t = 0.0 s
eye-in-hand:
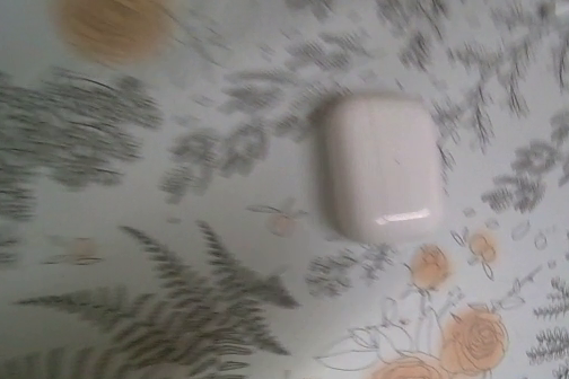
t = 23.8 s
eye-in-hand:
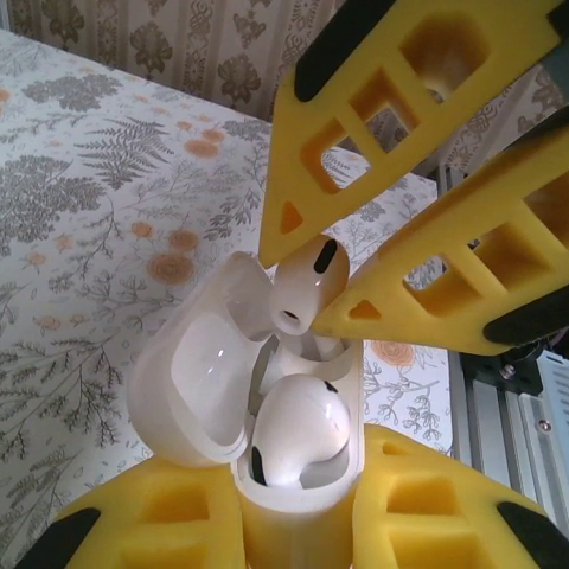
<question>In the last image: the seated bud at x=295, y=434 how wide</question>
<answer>16 mm</answer>
